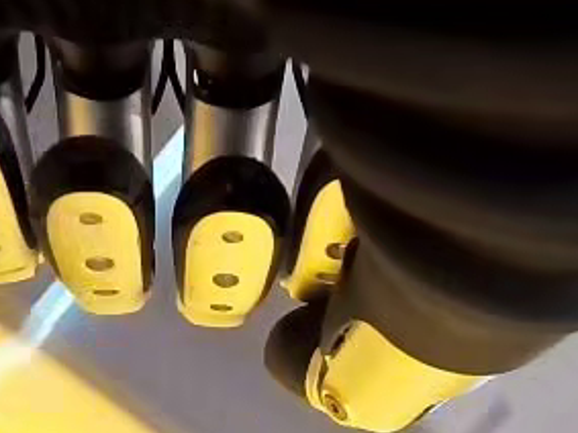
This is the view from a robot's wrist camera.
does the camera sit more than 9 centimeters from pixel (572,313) No.
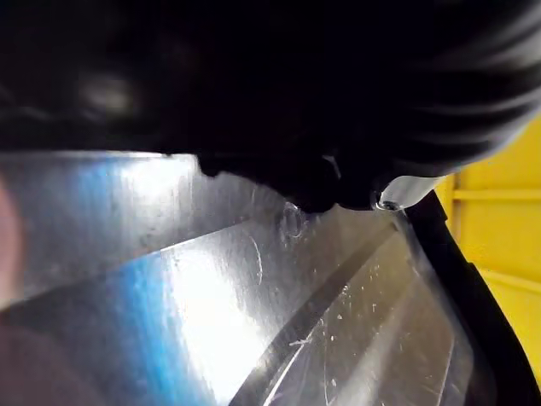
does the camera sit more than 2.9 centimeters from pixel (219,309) Yes.
